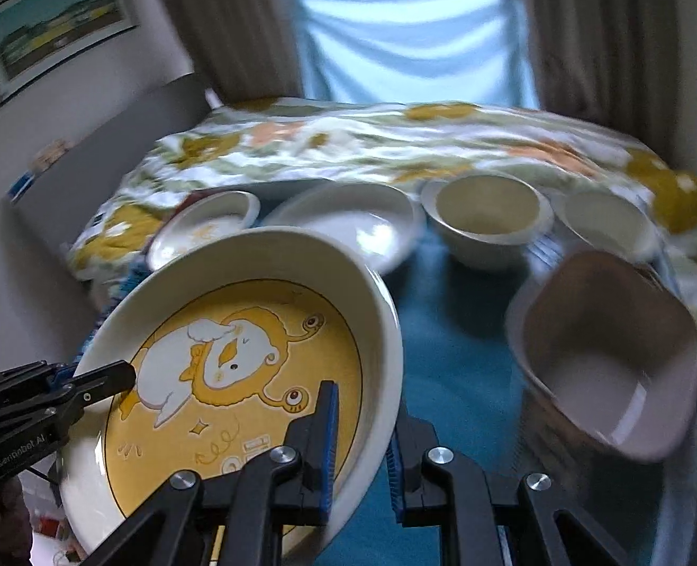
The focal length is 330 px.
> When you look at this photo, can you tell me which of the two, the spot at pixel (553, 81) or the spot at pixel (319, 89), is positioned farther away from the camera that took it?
the spot at pixel (319, 89)
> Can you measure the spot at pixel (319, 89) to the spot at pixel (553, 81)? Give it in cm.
~109.9 cm
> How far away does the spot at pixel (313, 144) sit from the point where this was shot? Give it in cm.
~99.5 cm
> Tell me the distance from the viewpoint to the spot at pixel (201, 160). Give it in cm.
~105.8 cm
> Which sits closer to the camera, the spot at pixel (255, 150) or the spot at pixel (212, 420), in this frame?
the spot at pixel (212, 420)
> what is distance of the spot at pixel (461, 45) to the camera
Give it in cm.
~106.4 cm
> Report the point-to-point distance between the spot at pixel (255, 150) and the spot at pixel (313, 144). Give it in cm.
~23.3 cm
